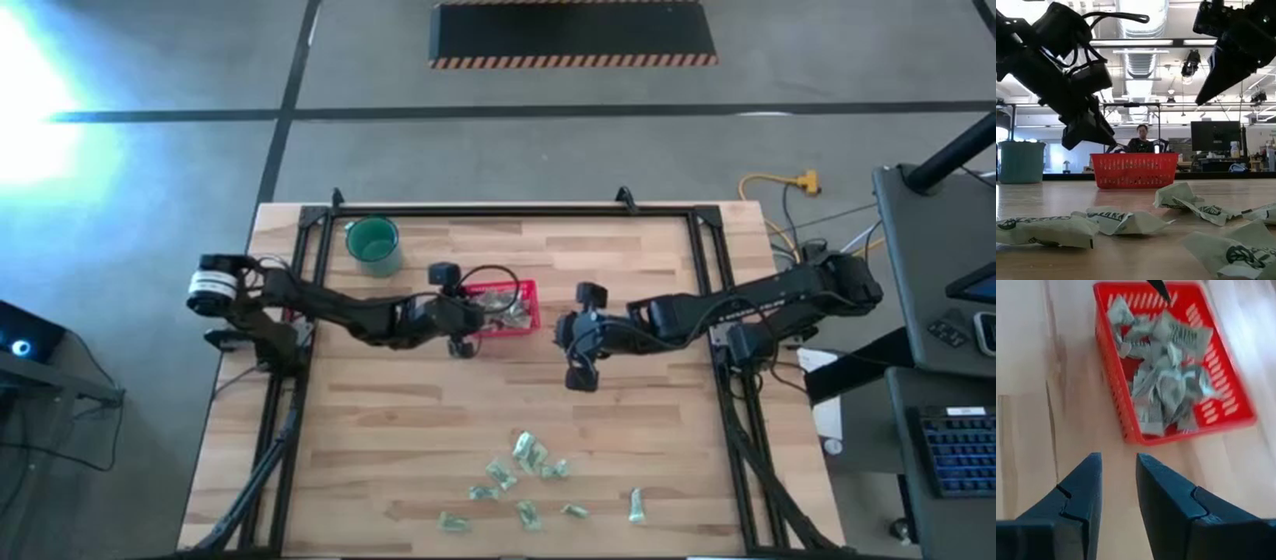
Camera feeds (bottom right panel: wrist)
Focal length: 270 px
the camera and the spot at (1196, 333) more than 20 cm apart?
yes
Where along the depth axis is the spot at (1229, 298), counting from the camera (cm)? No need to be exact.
38 cm
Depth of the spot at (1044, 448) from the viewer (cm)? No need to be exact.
22 cm
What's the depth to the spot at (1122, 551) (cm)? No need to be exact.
22 cm
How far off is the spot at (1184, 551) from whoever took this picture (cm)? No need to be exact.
6 cm
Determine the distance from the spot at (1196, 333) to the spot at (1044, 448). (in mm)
181 mm
